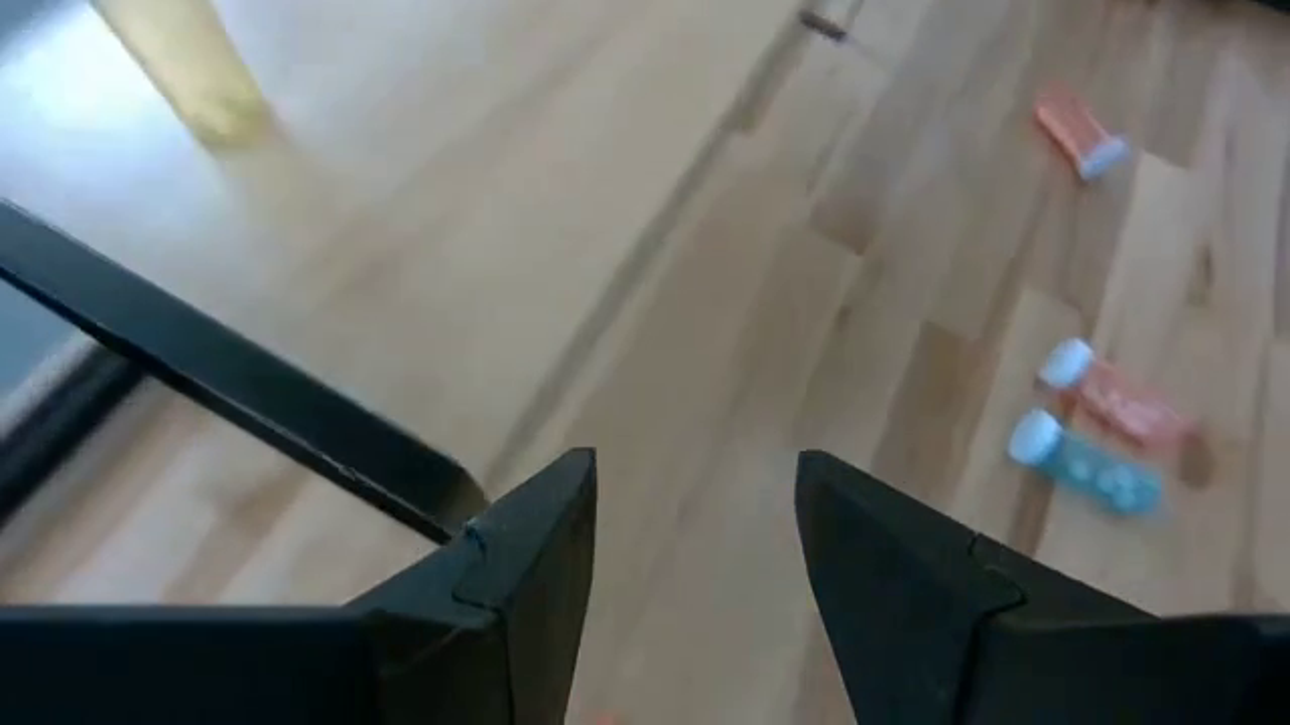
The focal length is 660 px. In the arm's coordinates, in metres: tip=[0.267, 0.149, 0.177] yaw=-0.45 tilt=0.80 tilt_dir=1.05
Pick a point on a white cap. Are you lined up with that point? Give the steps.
White cap: pixel (1073, 355)
Going straight down, the gripper lands at: (642, 603)
Gap right in the picture ~ 0.217 m
Gap up in the picture ~ 0.118 m
Picture right, in the arm's axes = (cos(yaw), sin(yaw)) = (cos(-0.45), sin(-0.45)) = (0.900, -0.435)
Picture up, in the arm's axes = (-sin(yaw), cos(yaw)) = (0.435, 0.900)
Move = gap right * picture right + gap up * picture up = 0.217 * (0.900, -0.435) + 0.118 * (0.435, 0.900) = (0.247, 0.012) m
Target = tip + move = (0.267, 0.149) + (0.247, 0.012) = (0.514, 0.161) m
Length of the move = sqrt(0.247**2 + 0.012**2) = 0.247 m
Lined up (within 0.02 m)? 0.247 >= 0.02, so no
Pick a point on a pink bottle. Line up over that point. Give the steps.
Pink bottle: pixel (1135, 411)
Going straight down, the gripper lands at: (642, 603)
Gap right in the picture ~ 0.255 m
Gap up in the picture ~ 0.094 m
Picture right, in the arm's axes = (cos(yaw), sin(yaw)) = (cos(-0.45), sin(-0.45)) = (0.900, -0.435)
Picture up, in the arm's axes = (-sin(yaw), cos(yaw)) = (0.435, 0.900)
Move = gap right * picture right + gap up * picture up = 0.255 * (0.900, -0.435) + 0.094 * (0.435, 0.900) = (0.270, -0.026) m
Target = tip + move = (0.267, 0.149) + (0.270, -0.026) = (0.537, 0.123) m
Length of the move = sqrt(0.270**2 + (-0.026)**2) = 0.271 m
Lined up already (within 0.02 m)? 0.271 >= 0.02, so no
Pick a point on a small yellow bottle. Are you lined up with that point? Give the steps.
Small yellow bottle: pixel (176, 59)
Going straight down, the gripper lands at: (642, 603)
Gap right in the picture ~ -0.133 m
Gap up in the picture ~ 0.115 m
Picture right, in the arm's axes = (cos(yaw), sin(yaw)) = (cos(-0.45), sin(-0.45)) = (0.900, -0.435)
Picture up, in the arm's axes = (-sin(yaw), cos(yaw)) = (0.435, 0.900)
Move = gap right * picture right + gap up * picture up = -0.133 * (0.900, -0.435) + 0.115 * (0.435, 0.900) = (-0.070, 0.161) m
Target = tip + move = (0.267, 0.149) + (-0.070, 0.161) = (0.197, 0.310) m
Length of the move = sqrt((-0.070)**2 + 0.161**2) = 0.176 m
Lined up (within 0.02 m)? 0.176 >= 0.02, so no
